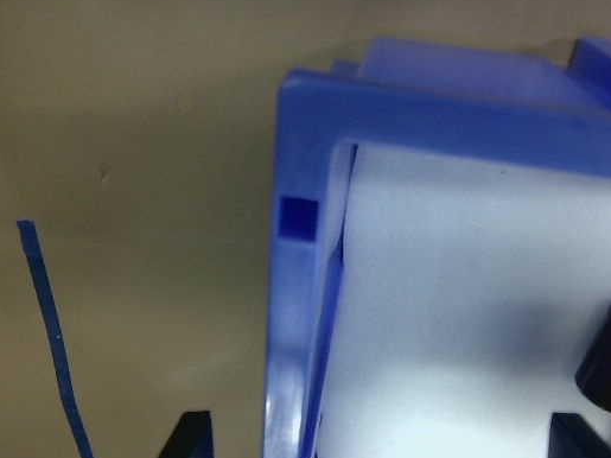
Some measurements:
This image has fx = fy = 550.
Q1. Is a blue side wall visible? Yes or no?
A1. Yes.

